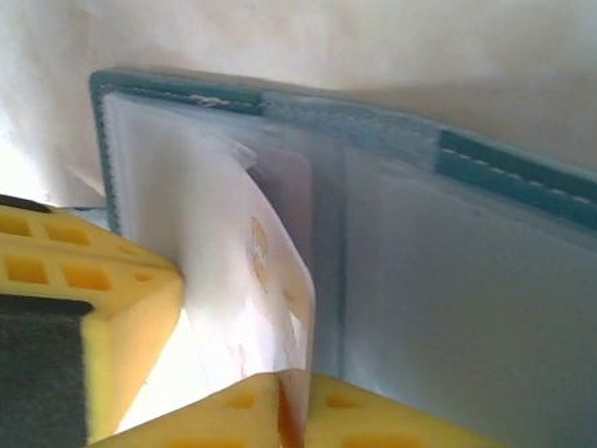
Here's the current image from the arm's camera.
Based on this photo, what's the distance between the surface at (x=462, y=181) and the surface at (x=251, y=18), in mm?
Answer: Around 52 millimeters, point to point.
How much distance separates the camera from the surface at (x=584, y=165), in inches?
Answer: The surface at (x=584, y=165) sits about 3.0 inches away.
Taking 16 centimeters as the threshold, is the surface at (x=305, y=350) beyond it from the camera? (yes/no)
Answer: no
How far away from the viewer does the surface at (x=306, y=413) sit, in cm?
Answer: Looks like 7.7 centimeters.
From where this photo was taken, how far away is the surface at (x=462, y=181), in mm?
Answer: That's 83 millimeters.
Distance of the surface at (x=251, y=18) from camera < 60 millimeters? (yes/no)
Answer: no
